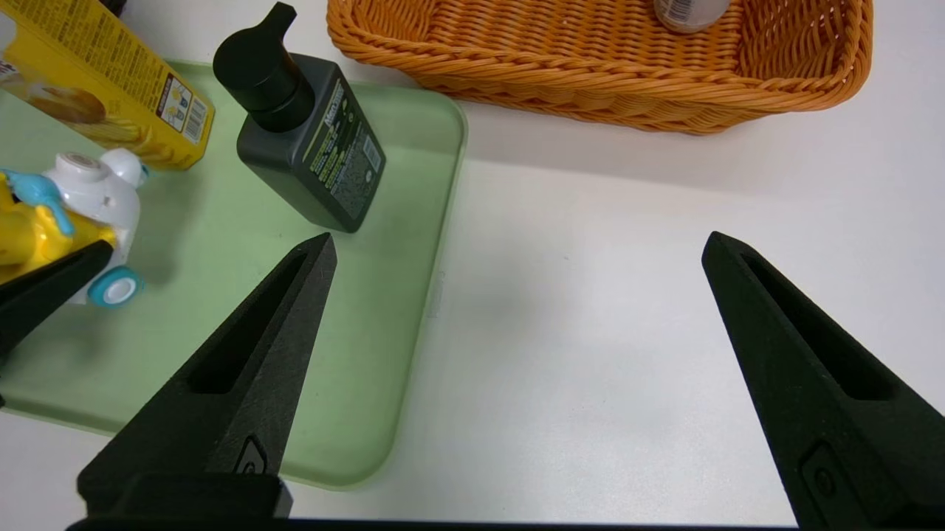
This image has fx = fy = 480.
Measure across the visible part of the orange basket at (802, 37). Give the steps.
Physical size ≈ 25.0 cm
Edge pixels: (390, 67), (869, 67)
Apparent size = 869 − 390 = 479 px
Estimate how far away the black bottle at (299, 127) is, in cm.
25.5
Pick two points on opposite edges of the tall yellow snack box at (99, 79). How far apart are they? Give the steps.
Physical size ≈ 7.0 cm
Edge pixels: (72, 128), (128, 30)
Apparent size = √((128 − 72)² + (128 − 30)²) = 113 px
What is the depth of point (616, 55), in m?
0.34
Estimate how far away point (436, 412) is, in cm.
29.3
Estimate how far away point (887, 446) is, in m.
0.06
